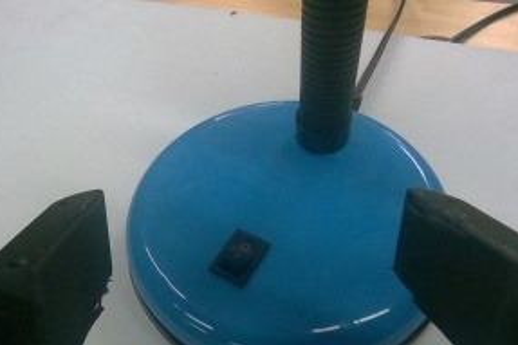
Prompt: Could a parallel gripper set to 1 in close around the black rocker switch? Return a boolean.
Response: true

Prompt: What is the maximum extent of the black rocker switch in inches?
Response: 0.8

